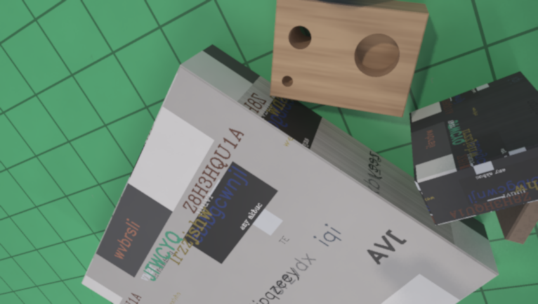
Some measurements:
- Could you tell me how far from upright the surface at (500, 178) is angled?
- About 90°.
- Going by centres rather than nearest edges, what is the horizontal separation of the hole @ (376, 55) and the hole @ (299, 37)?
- About 0.035 m.
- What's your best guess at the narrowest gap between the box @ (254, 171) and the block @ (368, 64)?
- About 0.005 m.
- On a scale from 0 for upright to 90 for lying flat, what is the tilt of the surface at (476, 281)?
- About 90°.
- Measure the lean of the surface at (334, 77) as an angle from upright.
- About 90°.
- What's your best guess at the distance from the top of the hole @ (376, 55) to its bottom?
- About 0.012 m.
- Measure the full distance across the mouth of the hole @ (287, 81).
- About 0.006 m.
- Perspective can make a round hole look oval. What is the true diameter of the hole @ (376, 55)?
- About 0.019 m.
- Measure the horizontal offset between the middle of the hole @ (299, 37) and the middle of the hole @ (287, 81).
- About 0.022 m.
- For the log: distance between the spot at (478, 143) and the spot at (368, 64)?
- About 0.062 m.
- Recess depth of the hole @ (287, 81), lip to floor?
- About 0.006 m.
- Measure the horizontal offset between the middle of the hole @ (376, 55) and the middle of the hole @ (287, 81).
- About 0.042 m.
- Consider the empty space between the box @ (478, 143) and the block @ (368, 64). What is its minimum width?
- About 0.009 m.
